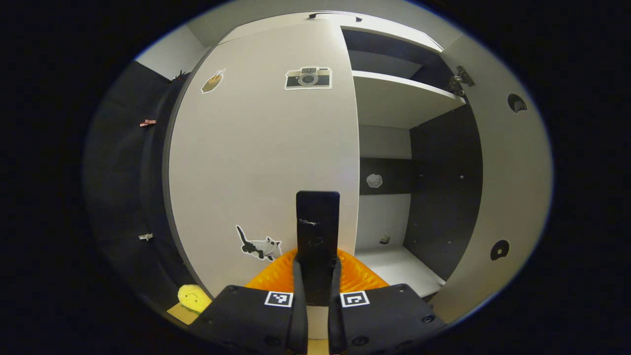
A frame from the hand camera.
**Question:** Hey, which is nearer the camera, the flat black handle near (318, 222) or the spot at (237, 234)?
**Answer:** Closer: the flat black handle near (318, 222)

**Question:** The spot at (199, 106) and the spot at (411, 130): which one is nearer to the camera?
**Answer:** The spot at (199, 106) is nearer the lens.

**Question:** how much farther is the spot at (367, 106) compared to the spot at (335, 199)
(in centimeters) A rough figure will do.
**Answer:** The spot at (367, 106) sits 19cm further back.

**Question:** How far is the flat black handle near (318, 222) away from the spot at (237, 234)? (in centimeters) A rough figure will do.
**Answer:** It comes to 11cm.

**Question:** Next, the distance between the spot at (260, 227) and the spot at (367, 106). (in centimeters) A rough figure will do.
**Answer:** 33cm or so.

